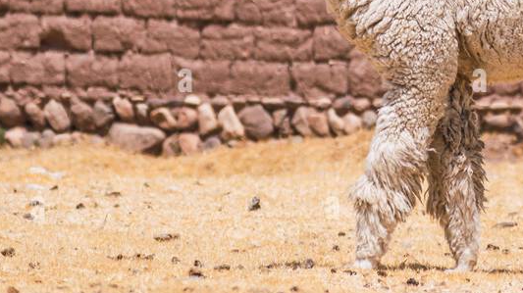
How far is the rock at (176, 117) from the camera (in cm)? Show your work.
Edge pixels: (150, 119), (197, 119)
Actual size ≈ 35.6 cm
Size in the image = 197 - 150 = 47 px
Focal length ≈ 1860 px
Distance from the camera = focal length · actual size / size in the image = 1860 · 35.6 / 47 = 1408.9 cm
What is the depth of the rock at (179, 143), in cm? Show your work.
Edge pixels: (162, 145), (202, 143)
Actual size ≈ 30.5 cm
Size in the image = √((202 - 162)² + (145 - 143)²) = 40 px
Distance from the camera = focal length · actual size / size in the image = 1860 · 30.5 / 40 = 1418.2 cm
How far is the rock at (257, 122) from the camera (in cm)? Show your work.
Edge pixels: (250, 105), (264, 139)
Actual size ≈ 28.0 cm
Size in the image = √((264 - 250)² + (139 - 105)²) = 37 px
Distance from the camera = focal length · actual size / size in the image = 1860 · 28.0 / 37 = 1407.6 cm
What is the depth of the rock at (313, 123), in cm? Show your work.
Edge pixels: (291, 122), (328, 122)
Actual size ≈ 27.3 cm
Size in the image = 328 - 291 = 37 px
Distance from the camera = focal length · actual size / size in the image = 1860 · 27.3 / 37 = 1372.4 cm
